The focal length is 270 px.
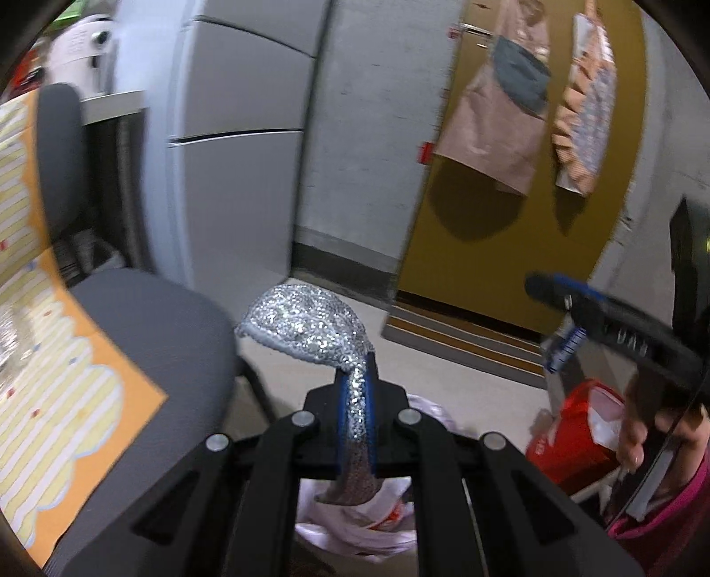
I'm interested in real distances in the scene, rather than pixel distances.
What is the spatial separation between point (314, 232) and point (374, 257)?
26.3 centimetres

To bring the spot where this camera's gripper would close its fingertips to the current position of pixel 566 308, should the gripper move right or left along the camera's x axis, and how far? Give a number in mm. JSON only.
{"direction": "right", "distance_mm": 136}

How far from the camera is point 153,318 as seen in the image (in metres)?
0.23

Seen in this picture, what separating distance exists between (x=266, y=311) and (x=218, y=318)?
16.9 cm

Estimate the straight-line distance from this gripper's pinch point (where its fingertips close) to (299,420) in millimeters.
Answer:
57

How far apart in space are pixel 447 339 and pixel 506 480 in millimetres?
1013

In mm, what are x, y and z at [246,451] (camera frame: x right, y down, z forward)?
(-31, 44, 66)

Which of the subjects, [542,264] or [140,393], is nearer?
[140,393]

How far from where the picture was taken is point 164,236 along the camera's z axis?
0.53 m

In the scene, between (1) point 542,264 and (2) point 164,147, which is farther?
(1) point 542,264

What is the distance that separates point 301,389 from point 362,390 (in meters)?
0.69

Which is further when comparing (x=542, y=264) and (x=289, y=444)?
(x=542, y=264)

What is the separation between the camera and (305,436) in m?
0.07

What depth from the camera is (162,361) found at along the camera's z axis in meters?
0.19

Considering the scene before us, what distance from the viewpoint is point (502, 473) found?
0.05 m

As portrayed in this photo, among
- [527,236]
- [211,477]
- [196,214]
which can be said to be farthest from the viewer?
[527,236]

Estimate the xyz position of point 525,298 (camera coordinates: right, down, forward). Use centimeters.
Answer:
(66.1, -0.7, 90.9)

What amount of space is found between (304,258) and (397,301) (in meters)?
0.43

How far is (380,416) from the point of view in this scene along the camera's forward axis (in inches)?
3.22

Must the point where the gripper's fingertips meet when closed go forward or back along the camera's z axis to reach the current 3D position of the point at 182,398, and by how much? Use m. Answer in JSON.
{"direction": "forward", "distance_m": 0.044}

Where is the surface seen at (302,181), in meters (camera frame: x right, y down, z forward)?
(-0.198, -0.456, 0.975)

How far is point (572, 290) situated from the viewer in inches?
5.22

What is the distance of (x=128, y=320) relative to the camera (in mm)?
219

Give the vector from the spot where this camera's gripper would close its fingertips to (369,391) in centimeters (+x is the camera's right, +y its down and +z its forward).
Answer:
(0.6, -0.1, -3.5)

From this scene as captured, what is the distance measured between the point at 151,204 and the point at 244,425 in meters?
0.60

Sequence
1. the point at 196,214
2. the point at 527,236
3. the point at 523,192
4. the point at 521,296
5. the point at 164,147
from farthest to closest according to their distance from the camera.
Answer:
1. the point at 521,296
2. the point at 527,236
3. the point at 523,192
4. the point at 196,214
5. the point at 164,147

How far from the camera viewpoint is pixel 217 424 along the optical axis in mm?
180
